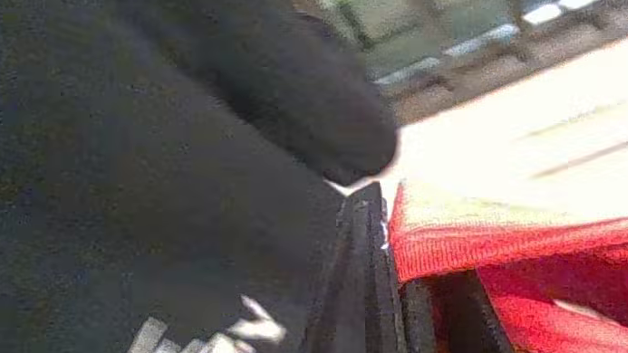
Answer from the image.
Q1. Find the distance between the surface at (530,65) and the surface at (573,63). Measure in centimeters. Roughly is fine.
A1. 7cm

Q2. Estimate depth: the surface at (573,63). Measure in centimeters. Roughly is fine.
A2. 101cm

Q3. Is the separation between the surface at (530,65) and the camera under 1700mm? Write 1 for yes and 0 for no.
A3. 1

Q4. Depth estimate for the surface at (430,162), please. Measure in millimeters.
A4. 1069mm

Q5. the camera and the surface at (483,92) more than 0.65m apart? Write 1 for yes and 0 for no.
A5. 1

